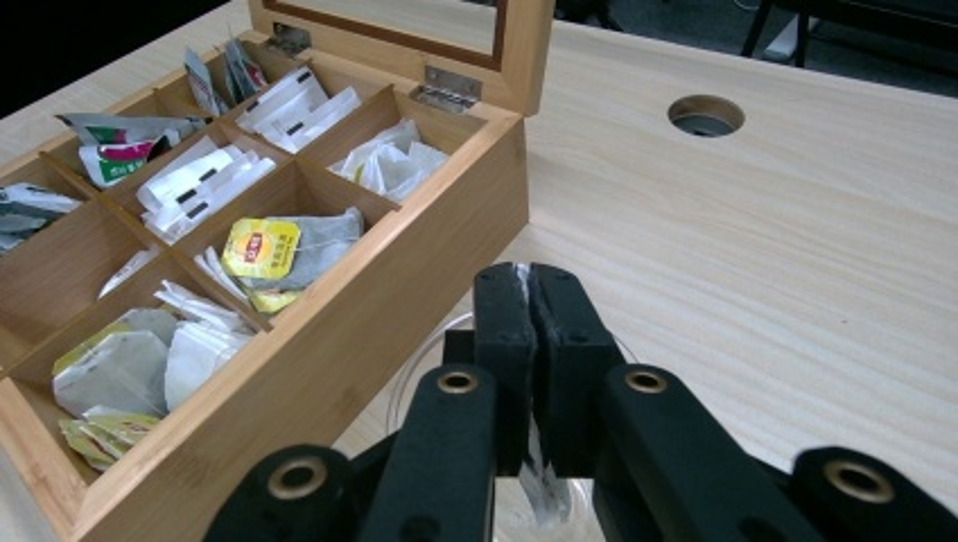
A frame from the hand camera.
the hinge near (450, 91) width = 1.9 centimeters
